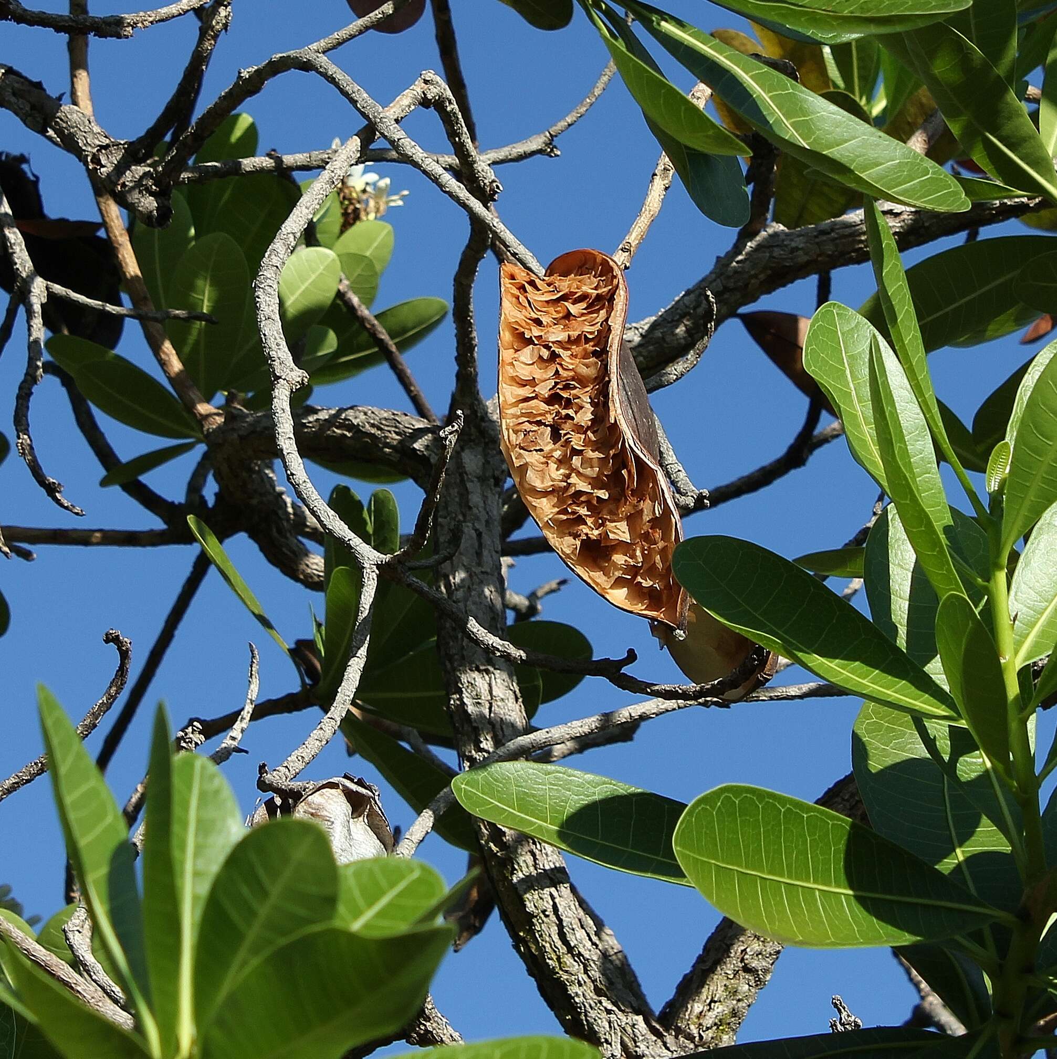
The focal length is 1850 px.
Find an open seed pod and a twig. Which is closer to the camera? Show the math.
Open seed pod: pixel (591, 444), depth ≈ 65.9 cm
Twig: pixel (596, 729), depth ≈ 73.3 cm
Depths: 65.9 < 73.3
Closer: open seed pod
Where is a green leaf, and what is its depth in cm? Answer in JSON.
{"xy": [814, 873], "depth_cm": 58.9}
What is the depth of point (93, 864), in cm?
45.0
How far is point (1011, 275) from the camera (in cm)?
88.5
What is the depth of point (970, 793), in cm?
66.7
